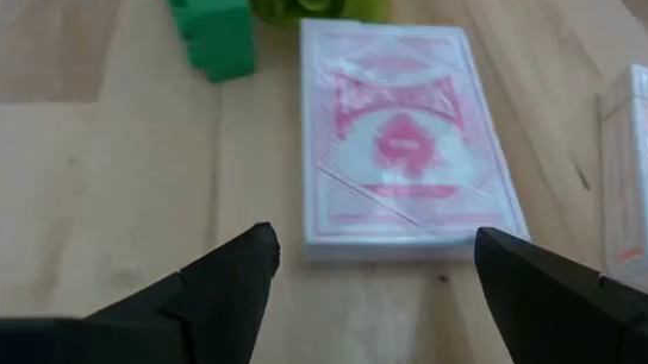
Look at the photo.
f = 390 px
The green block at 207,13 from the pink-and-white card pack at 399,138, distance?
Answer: 7.5 centimeters
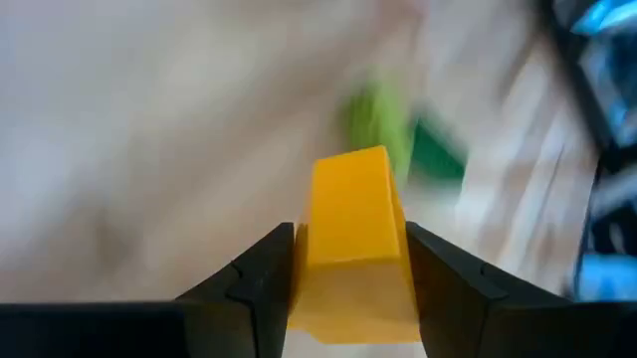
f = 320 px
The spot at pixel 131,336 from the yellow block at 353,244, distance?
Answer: 5.2 centimeters
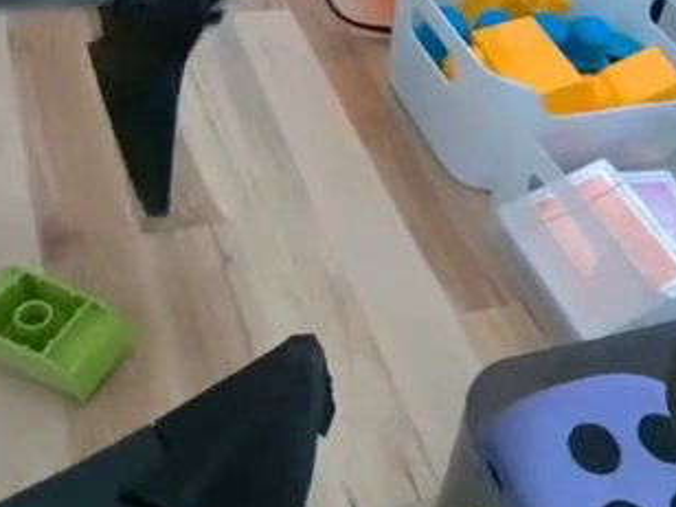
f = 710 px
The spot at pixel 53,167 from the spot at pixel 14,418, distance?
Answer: 13.7 centimeters
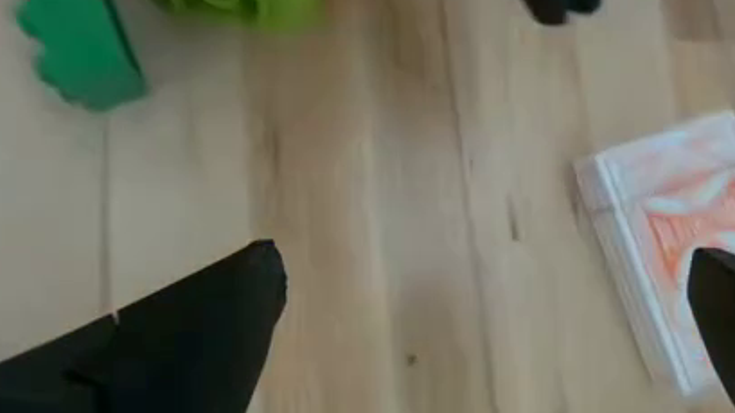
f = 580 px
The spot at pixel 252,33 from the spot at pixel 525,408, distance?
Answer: 16.5 centimeters
